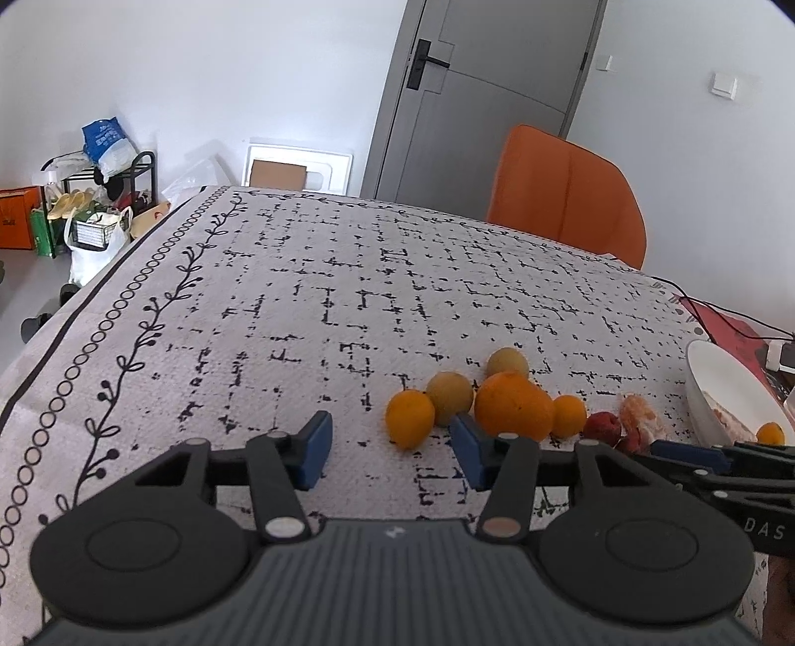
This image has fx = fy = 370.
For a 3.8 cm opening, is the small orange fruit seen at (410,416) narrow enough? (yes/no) Yes.
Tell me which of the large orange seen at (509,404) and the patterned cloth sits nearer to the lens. The large orange.
